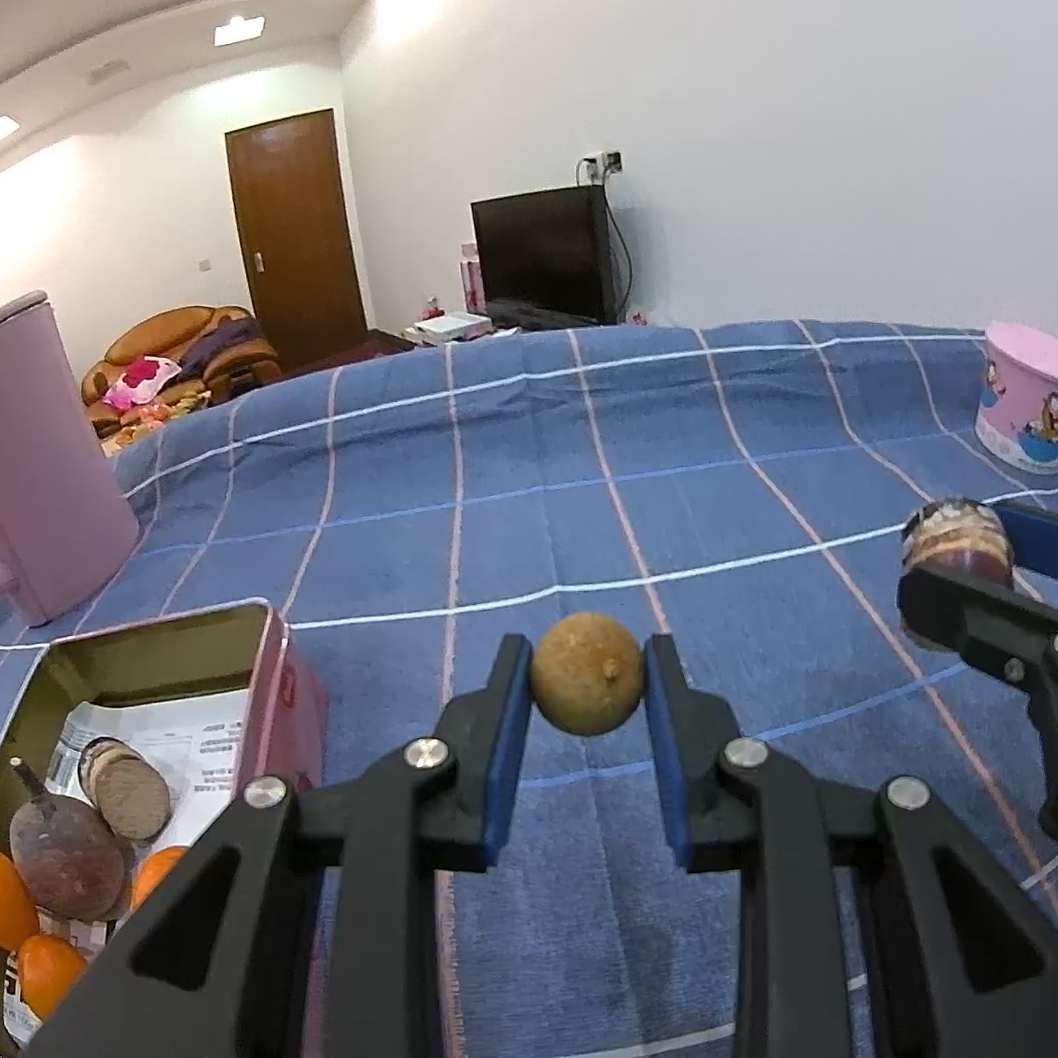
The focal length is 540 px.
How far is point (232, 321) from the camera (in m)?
2.77
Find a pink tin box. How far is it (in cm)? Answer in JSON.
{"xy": [1039, 384], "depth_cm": 25.6}
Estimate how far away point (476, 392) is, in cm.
34.6
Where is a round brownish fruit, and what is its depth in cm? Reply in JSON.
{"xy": [585, 670], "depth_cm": 10.4}
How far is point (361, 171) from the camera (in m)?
3.12
